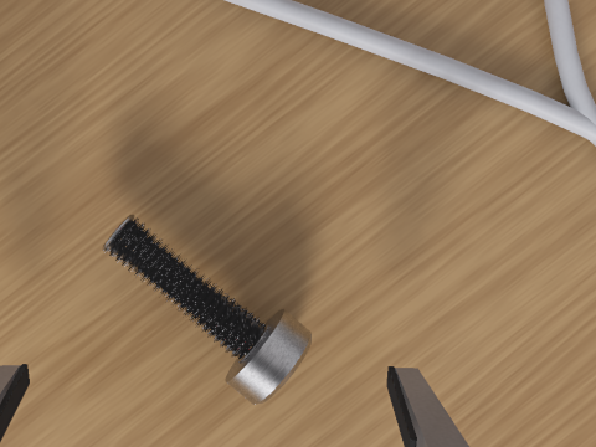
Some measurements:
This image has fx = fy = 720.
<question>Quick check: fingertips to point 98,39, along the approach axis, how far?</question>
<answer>Approximately 44 millimetres.</answer>
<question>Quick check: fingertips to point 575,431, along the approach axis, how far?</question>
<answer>Approximately 11 millimetres.</answer>
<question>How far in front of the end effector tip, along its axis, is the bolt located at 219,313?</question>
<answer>Something like 5 millimetres.</answer>
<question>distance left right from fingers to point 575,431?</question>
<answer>I'd say 96 millimetres to the right.</answer>
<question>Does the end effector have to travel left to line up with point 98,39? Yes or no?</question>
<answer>yes</answer>
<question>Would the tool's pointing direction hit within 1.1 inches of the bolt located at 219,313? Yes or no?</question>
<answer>yes</answer>
